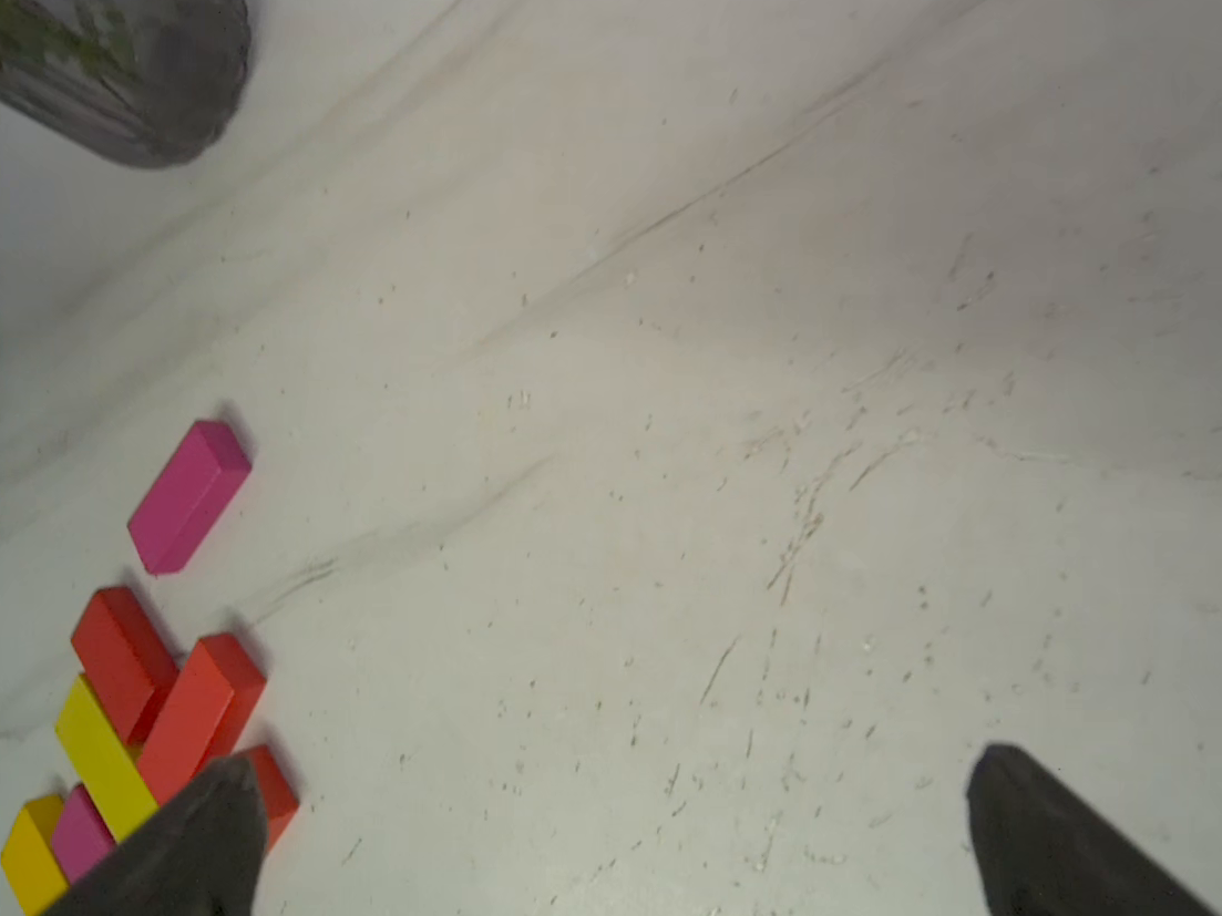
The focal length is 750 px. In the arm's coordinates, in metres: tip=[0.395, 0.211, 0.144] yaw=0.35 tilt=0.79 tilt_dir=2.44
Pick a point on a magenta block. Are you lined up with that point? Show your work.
Magenta block: pixel (204, 472)
Where the gripper would land, going straight down: (819, 656)
Error right in the picture ≈ -0.242 m
Error up in the picture ≈ 0.053 m
Picture right, in the arm's axes = (cos(yaw), sin(yaw)) = (cos(0.35), sin(0.35)) = (0.939, 0.343)
Picture up, in the arm's axes = (-sin(yaw), cos(yaw)) = (-0.343, 0.939)
Move = error right × picture right + error up × picture up = -0.242 × (0.939, 0.343) + 0.053 × (-0.343, 0.939) = (-0.245, -0.033) m
Target = tip + move = (0.395, 0.211) + (-0.245, -0.033) = (0.150, 0.178) m
Length of the move = √((-0.245)² + (-0.033)²) = 0.247 m
Lined up (within 0.02 m)? 0.247 ≥ 0.02, so no
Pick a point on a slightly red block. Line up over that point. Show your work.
Slightly red block: pixel (130, 670)
Where the gripper would land, going straight down: (819, 656)
Error right in the picture ≈ -0.281 m
Error up in the picture ≈ -0.023 m
Picture right, in the arm's axes = (cos(yaw), sin(yaw)) = (cos(0.35), sin(0.35)) = (0.939, 0.343)
Picture up, in the arm's axes = (-sin(yaw), cos(yaw)) = (-0.343, 0.939)
Move = error right × picture right + error up × picture up = -0.281 × (0.939, 0.343) + (-0.023) × (-0.343, 0.939) = (-0.256, -0.118) m
Target = tip + move = (0.395, 0.211) + (-0.256, -0.118) = (0.139, 0.093) m
Length of the move = √((-0.256)² + (-0.118)²) = 0.282 m
Lined up to begin with (within 0.02 m)? 0.282 ≥ 0.02, so no
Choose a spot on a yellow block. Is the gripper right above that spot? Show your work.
Yellow block: pixel (100, 758)
Where the gripper would land, going straight down: (819, 656)
Error right in the picture ≈ -0.294 m
Error up in the picture ≈ -0.057 m
Picture right, in the arm's axes = (cos(yaw), sin(yaw)) = (cos(0.35), sin(0.35)) = (0.939, 0.343)
Picture up, in the arm's axes = (-sin(yaw), cos(yaw)) = (-0.343, 0.939)
Move = error right × picture right + error up × picture up = -0.294 × (0.939, 0.343) + (-0.057) × (-0.343, 0.939) = (-0.257, -0.154) m
Target = tip + move = (0.395, 0.211) + (-0.257, -0.154) = (0.138, 0.057) m
Length of the move = √((-0.257)² + (-0.154)²) = 0.300 m
Lined up (within 0.02 m)? 0.300 ≥ 0.02, so no
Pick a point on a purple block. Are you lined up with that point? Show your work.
Purple block: pixel (79, 836)
Where the gripper would land, going straight down: (819, 656)
Error right in the picture ≈ -0.305 m
Error up in the picture ≈ -0.086 m
Picture right, in the arm's axes = (cos(yaw), sin(yaw)) = (cos(0.35), sin(0.35)) = (0.939, 0.343)
Picture up, in the arm's axes = (-sin(yaw), cos(yaw)) = (-0.343, 0.939)
Move = error right × picture right + error up × picture up = -0.305 × (0.939, 0.343) + (-0.086) × (-0.343, 0.939) = (-0.257, -0.185) m
Target = tip + move = (0.395, 0.211) + (-0.257, -0.185) = (0.138, 0.026) m
Length of the move = √((-0.257)² + (-0.185)²) = 0.317 m
Lined up (within 0.02 m)? 0.317 ≥ 0.02, so no
